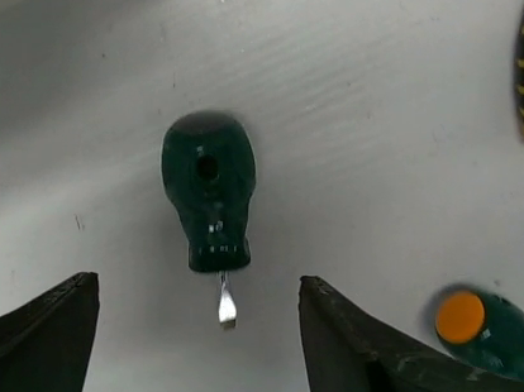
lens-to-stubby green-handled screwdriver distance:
0.17 m
